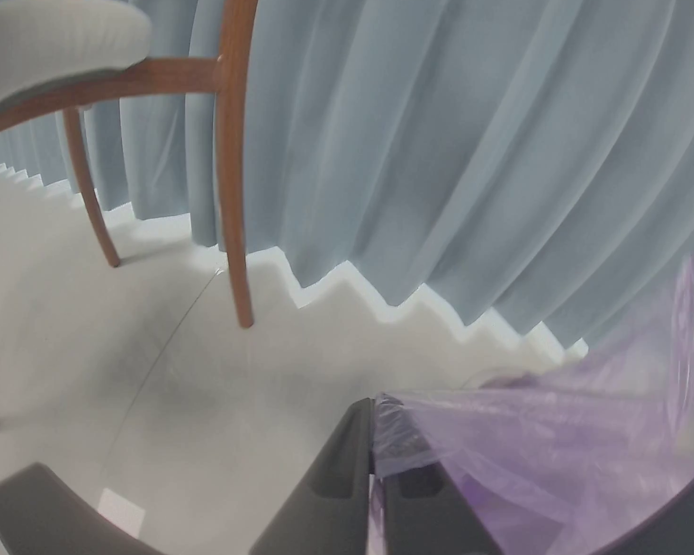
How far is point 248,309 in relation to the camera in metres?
0.407

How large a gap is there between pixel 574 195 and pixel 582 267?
20.6 centimetres

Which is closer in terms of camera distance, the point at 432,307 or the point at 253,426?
the point at 253,426

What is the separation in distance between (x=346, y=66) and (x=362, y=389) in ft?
1.579

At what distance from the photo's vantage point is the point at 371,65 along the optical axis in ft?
0.798

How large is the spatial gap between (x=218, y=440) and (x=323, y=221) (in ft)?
1.239

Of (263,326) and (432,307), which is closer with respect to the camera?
(263,326)

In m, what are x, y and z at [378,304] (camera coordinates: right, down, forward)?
(0.073, 0.062, 0.560)

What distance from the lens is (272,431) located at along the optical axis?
0.330m

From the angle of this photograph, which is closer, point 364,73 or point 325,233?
point 364,73

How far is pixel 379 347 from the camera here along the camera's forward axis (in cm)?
48.3

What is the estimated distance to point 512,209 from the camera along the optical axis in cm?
38.0

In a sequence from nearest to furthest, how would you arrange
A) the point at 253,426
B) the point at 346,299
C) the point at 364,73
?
the point at 364,73 < the point at 253,426 < the point at 346,299

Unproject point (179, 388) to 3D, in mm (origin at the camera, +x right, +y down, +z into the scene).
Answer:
(-269, 174, 332)

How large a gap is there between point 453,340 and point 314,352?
327 millimetres

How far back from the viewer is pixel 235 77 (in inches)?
6.10

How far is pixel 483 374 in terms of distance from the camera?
19.58 inches

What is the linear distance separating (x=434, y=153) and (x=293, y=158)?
24.5cm

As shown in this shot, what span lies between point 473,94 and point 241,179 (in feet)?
1.033

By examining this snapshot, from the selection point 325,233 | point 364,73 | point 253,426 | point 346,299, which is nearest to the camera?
point 364,73

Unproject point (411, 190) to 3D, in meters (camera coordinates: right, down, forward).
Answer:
(0.106, -0.146, 0.386)

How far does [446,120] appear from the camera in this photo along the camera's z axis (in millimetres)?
297

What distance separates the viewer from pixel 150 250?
0.500 meters
